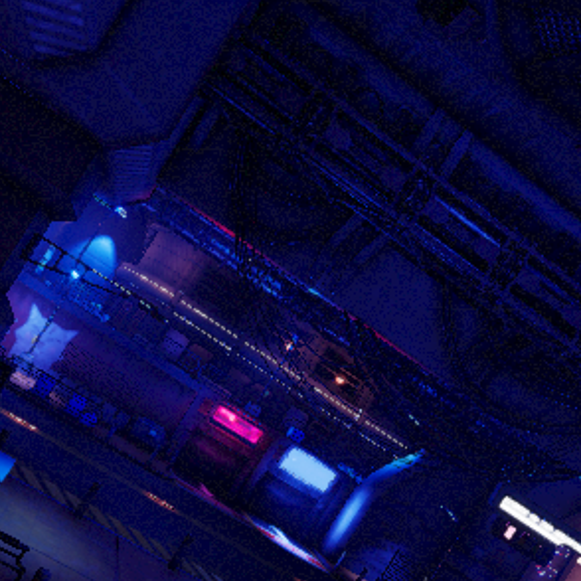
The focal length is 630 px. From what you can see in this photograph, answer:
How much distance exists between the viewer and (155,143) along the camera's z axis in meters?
12.3

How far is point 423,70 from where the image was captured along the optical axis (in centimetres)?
1460

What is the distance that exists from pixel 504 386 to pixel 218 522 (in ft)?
48.1

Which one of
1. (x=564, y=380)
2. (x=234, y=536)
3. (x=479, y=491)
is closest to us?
(x=564, y=380)

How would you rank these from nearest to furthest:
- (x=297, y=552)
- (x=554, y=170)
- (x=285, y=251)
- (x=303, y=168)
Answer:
(x=303, y=168) < (x=554, y=170) < (x=285, y=251) < (x=297, y=552)

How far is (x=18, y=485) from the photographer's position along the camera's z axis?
14800 mm

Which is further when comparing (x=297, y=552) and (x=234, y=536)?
(x=297, y=552)

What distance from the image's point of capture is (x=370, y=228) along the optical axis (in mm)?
17717

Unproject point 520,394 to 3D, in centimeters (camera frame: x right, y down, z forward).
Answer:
(635, 306, 1832)

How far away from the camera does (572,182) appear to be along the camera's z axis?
49.9ft

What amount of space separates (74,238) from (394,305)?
136 feet

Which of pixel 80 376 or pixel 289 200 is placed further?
pixel 80 376

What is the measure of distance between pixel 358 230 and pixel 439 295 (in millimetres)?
2869

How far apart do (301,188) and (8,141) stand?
7.58 meters

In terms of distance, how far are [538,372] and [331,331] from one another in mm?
15956

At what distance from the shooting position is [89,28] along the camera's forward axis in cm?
953

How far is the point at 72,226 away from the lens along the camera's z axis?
52715 mm

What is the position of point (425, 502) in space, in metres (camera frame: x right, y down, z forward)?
(7.97, 12.85, 37.26)

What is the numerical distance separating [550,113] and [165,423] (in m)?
28.0

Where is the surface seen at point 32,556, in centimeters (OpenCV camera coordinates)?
(-508, 522, 1128)

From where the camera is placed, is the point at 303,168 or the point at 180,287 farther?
the point at 180,287

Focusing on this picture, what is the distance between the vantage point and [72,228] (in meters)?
52.7

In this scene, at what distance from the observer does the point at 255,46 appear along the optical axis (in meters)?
13.3
